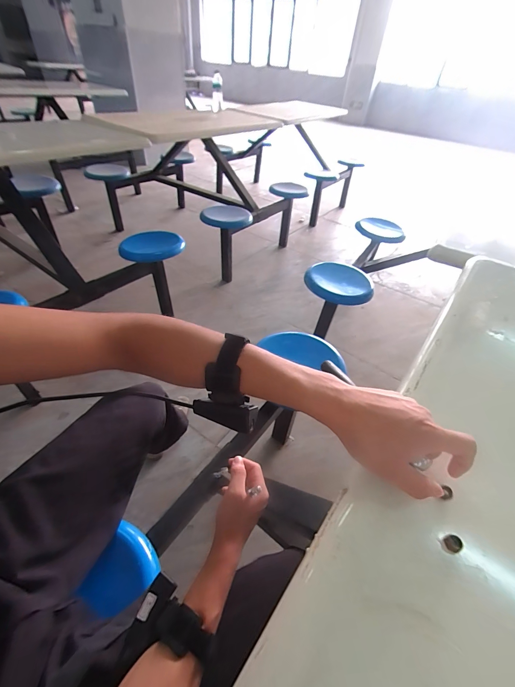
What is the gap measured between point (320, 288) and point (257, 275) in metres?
1.012

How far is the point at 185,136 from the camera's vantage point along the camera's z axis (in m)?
1.570

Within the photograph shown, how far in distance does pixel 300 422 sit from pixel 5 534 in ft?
3.107

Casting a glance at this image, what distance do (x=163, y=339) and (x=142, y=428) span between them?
0.376 metres

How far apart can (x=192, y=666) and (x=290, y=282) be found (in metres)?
1.810

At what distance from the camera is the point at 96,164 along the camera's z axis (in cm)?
229.7

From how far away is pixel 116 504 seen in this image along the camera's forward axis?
54.7cm

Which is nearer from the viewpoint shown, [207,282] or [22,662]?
[22,662]

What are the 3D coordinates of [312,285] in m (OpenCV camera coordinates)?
(0.222, -0.235, 1.203)

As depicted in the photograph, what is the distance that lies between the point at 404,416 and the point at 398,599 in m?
0.141

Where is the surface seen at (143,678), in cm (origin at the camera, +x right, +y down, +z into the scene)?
(-11.4, 33.7, 29.8)

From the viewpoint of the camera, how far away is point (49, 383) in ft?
4.040

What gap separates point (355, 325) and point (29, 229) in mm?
1647

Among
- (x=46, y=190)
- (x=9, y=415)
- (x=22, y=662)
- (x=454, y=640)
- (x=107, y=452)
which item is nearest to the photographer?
(x=454, y=640)

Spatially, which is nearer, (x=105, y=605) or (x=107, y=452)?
(x=105, y=605)

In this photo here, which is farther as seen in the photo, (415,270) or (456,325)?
(415,270)

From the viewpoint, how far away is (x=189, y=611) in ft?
1.114

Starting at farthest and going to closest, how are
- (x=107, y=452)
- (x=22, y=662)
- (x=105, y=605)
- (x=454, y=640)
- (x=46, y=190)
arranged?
(x=46, y=190), (x=107, y=452), (x=105, y=605), (x=22, y=662), (x=454, y=640)

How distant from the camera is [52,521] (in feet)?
1.475

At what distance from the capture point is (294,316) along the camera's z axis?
1.700 metres

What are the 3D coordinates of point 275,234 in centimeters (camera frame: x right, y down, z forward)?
(14.5, -90.2, 245.9)

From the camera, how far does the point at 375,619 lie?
0.733 ft

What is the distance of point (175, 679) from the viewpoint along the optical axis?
11.59 inches
